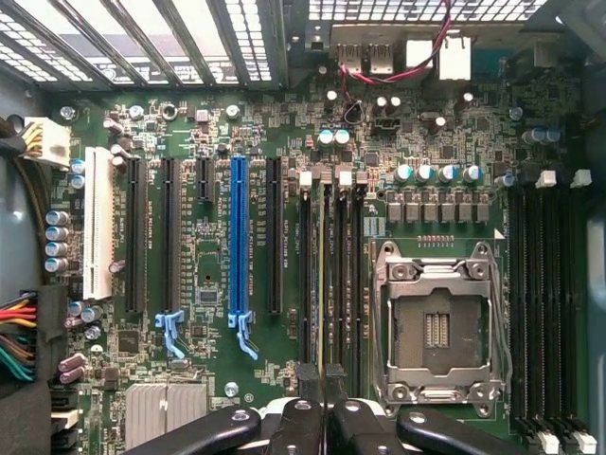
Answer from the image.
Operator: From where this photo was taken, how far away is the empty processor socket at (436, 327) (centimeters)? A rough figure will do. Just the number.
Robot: 22
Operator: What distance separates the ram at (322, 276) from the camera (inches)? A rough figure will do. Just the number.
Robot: 9
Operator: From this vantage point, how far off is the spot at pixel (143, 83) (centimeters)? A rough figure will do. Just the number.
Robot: 22
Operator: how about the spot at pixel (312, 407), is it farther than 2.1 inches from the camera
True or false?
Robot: true
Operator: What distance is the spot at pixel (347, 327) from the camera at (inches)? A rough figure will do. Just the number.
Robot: 9
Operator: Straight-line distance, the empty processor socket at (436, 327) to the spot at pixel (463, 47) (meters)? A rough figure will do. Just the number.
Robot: 0.16
